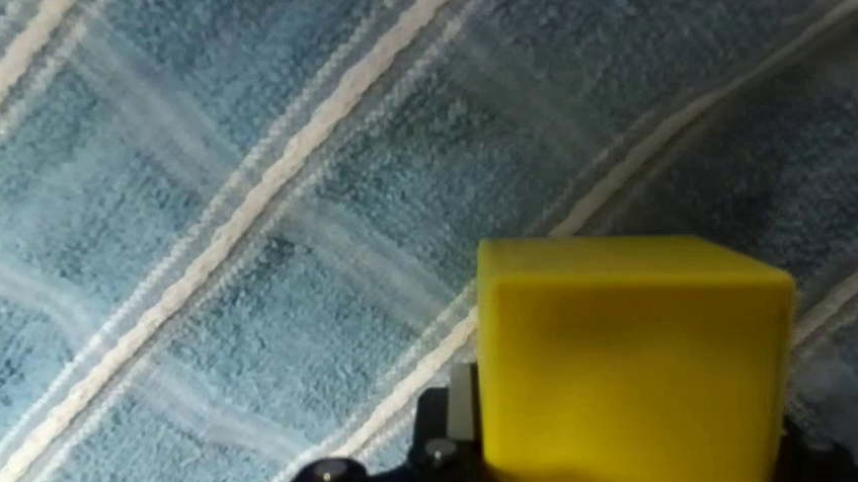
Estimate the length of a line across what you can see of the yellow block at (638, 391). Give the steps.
True size: about 5.1 cm
Edge pixels: (479, 391), (782, 391)
Size in the image = 782 - 479 = 303 px
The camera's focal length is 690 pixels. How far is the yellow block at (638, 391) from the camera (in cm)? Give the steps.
Depth = focal length * true size / size in the image = 690 * 5.1 / 303 = 11.6 cm
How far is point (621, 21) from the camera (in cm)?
13.3
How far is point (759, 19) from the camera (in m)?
0.130
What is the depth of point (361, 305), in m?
0.159
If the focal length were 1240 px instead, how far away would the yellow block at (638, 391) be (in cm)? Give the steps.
Depth = focal length * true size / size in the image = 1240 * 5.1 / 303 = 20.9 cm
